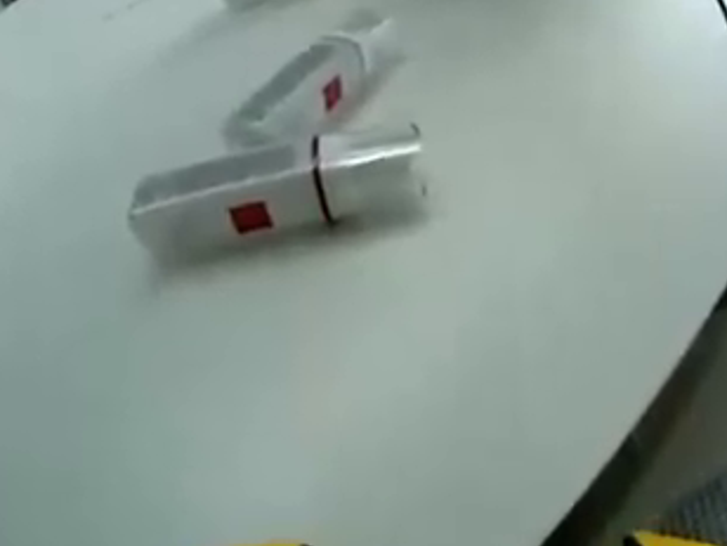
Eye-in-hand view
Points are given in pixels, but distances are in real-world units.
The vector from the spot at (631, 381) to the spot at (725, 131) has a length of 18 cm.
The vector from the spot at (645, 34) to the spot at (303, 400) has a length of 33 cm.
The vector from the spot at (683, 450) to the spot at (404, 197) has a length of 14 cm.
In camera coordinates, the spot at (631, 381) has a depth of 15 cm.
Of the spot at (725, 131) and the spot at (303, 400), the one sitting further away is the spot at (725, 131).
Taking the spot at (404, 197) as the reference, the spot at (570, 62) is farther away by 6 cm.
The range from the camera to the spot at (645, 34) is 29 cm.
